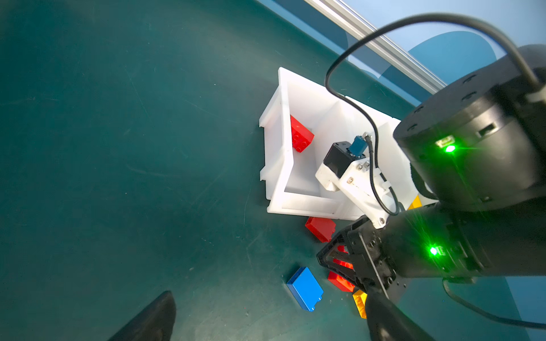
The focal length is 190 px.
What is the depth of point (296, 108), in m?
0.317
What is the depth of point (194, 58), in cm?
29.4
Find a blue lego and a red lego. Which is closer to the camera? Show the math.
Blue lego: pixel (304, 287), depth ≈ 23.8 cm
Red lego: pixel (321, 226), depth ≈ 27.8 cm
Depths: 23.8 < 27.8
Closer: blue lego
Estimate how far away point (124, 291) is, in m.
0.177
